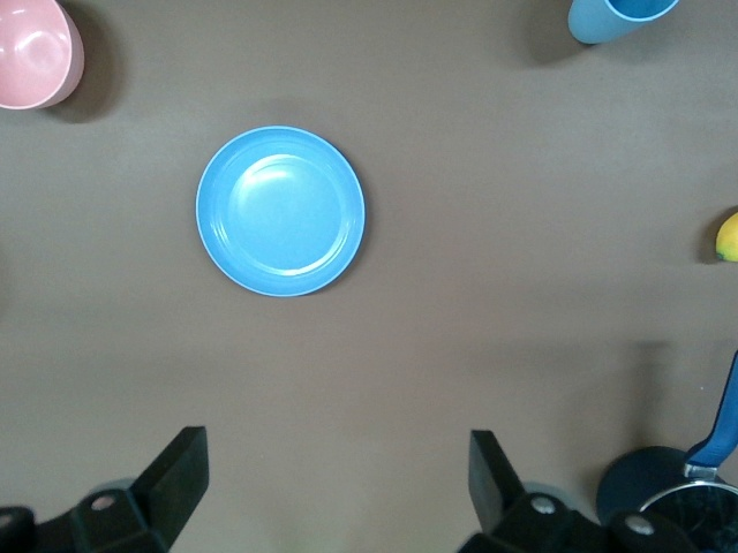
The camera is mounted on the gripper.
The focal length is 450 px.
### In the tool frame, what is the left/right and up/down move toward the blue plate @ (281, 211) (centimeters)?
left 9.5 centimeters and up 9.7 centimeters

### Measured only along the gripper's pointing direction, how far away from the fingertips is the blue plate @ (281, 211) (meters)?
0.394 meters

